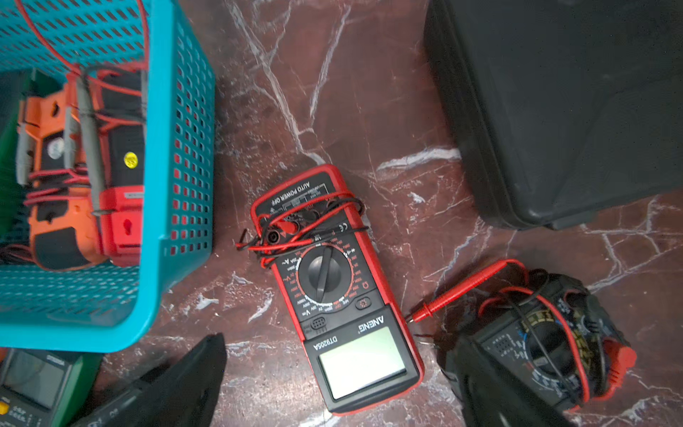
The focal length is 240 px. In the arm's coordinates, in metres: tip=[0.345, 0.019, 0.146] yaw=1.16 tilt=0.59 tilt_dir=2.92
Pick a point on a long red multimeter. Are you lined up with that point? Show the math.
Long red multimeter: pixel (311, 242)
Where the gripper would land: (352, 293)
Offset right in the image ≈ -0.032 m
Offset up in the image ≈ 0.037 m
Image right, in the arm's axes = (cos(yaw), sin(yaw)) = (cos(1.16), sin(1.16)) = (0.399, 0.917)
Image up, in the arm's axes = (-sin(yaw), cos(yaw)) = (-0.917, 0.399)
Move = offset right * image right + offset up * image up = -0.032 * (0.399, 0.917) + 0.037 * (-0.917, 0.399) = (-0.047, -0.015) m
Target = tip + move = (0.345, 0.019) + (-0.047, -0.015) = (0.298, 0.004) m
Distance to move = sqrt((-0.047)^2 + (-0.015)^2) = 0.049 m
Lined up (within 0.02 m)? 0.049 >= 0.02, so no
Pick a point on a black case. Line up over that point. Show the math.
Black case: pixel (560, 79)
Where the gripper would land: (352, 293)
Offset right in the image ≈ 0.136 m
Offset up in the image ≈ 0.136 m
Image right, in the arm's axes = (cos(yaw), sin(yaw)) = (cos(1.16), sin(1.16)) = (0.399, 0.917)
Image up, in the arm's axes = (-sin(yaw), cos(yaw)) = (-0.917, 0.399)
Move = offset right * image right + offset up * image up = 0.136 * (0.399, 0.917) + 0.136 * (-0.917, 0.399) = (-0.070, 0.179) m
Target = tip + move = (0.345, 0.019) + (-0.070, 0.179) = (0.275, 0.198) m
Distance to move = sqrt((-0.070)^2 + 0.179^2) = 0.192 m
Lined up to begin with (within 0.02 m)? 0.192 >= 0.02, so no
